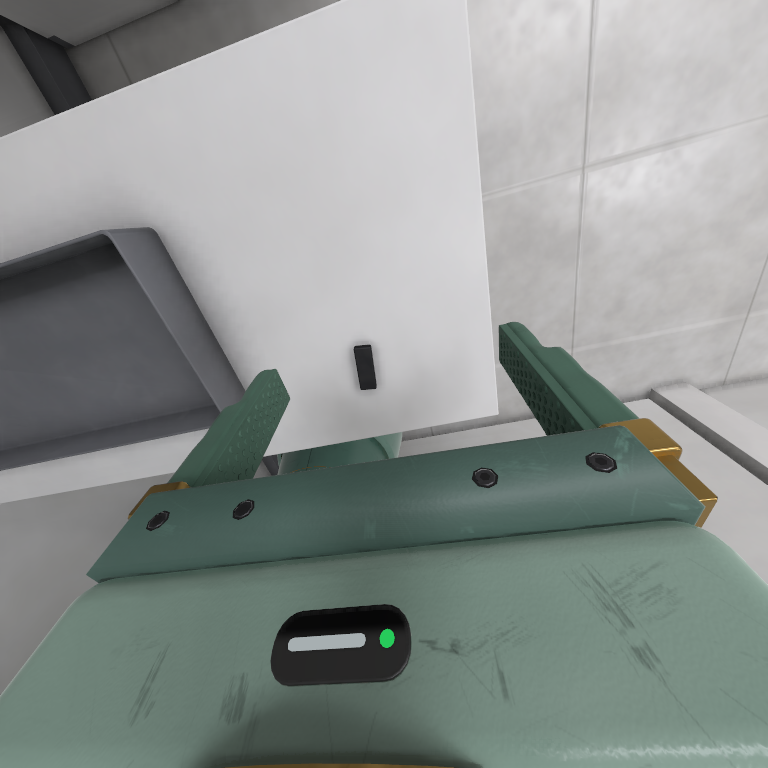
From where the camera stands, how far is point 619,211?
37.08 inches

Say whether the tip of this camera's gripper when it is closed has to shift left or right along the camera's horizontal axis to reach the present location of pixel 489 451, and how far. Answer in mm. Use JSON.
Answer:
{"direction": "right", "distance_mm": 21}

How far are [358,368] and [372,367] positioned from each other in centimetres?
1.5

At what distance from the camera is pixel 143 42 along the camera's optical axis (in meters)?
0.785

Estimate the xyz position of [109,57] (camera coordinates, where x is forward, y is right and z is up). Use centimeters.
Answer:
(80.1, -73.1, 87.0)

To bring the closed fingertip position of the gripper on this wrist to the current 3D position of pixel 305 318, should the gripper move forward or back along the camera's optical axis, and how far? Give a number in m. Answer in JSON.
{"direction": "forward", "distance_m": 0.143}

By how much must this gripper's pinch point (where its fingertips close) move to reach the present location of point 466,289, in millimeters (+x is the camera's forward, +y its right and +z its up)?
(125, 75, 77)

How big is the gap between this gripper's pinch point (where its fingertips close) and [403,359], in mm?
164

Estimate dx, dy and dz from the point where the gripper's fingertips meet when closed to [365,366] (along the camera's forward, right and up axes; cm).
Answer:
(15.8, -2.0, 0.8)

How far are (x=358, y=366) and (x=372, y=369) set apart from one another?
0.049 ft

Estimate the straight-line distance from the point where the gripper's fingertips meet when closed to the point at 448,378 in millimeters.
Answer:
185

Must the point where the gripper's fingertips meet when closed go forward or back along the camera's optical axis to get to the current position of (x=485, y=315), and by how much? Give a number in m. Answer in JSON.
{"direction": "forward", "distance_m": 0.136}

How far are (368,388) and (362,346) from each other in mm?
48

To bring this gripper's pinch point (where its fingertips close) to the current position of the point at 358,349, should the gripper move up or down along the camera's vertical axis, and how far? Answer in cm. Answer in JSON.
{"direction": "up", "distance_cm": 2.5}

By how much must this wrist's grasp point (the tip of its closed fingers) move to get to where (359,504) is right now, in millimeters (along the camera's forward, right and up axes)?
(-94, -6, -33)

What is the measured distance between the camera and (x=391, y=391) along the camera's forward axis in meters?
0.334

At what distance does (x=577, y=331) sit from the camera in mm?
1137

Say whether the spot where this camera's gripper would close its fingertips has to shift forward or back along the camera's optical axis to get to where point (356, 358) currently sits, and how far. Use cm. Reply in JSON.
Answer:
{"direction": "forward", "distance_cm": 15.4}

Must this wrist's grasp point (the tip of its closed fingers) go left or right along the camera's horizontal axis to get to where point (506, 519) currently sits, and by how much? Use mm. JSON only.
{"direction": "right", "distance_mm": 19}

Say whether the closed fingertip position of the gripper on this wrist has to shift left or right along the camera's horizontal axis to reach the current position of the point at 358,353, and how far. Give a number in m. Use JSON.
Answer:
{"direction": "left", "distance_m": 0.027}
